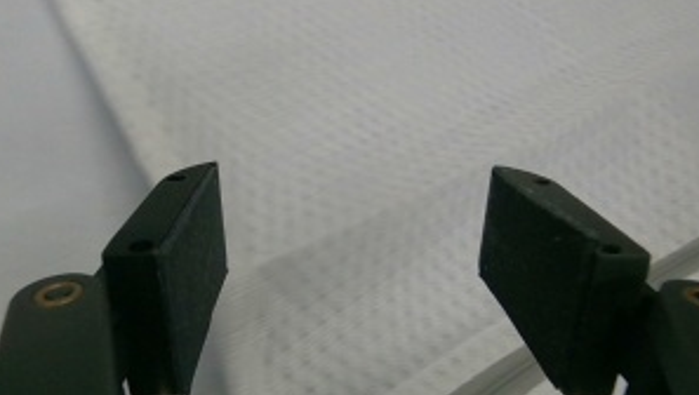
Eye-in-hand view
Question: Depth check: which is nearer the camera, the surface at column 257, row 222 or the surface at column 363, row 27?
Answer: The closer one is the surface at column 257, row 222.

Question: Depth check: which is nearer the camera, the surface at column 36, row 135 or the surface at column 231, row 81?
Answer: The closer one is the surface at column 36, row 135.

Question: Depth check: which is nearer the camera, the surface at column 198, row 69 or the surface at column 278, row 332?
Answer: The closer one is the surface at column 278, row 332.

